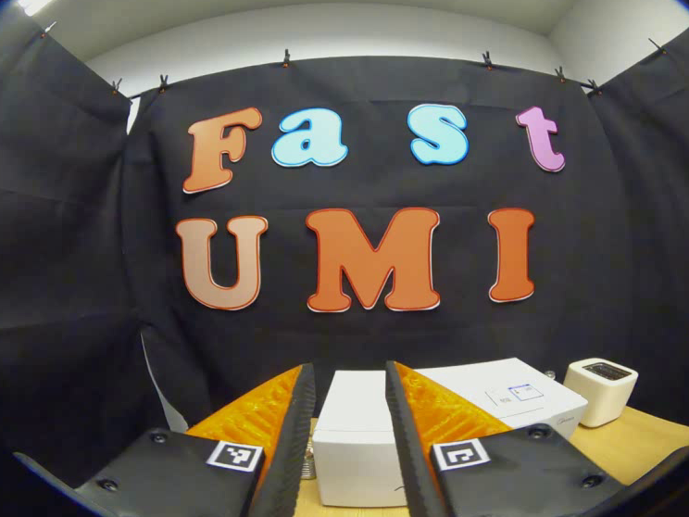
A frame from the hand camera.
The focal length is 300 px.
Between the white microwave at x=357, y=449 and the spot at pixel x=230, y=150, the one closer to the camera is the white microwave at x=357, y=449.
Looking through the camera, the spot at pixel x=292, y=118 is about 89.4 cm away.
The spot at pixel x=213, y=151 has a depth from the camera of 89.8 cm.
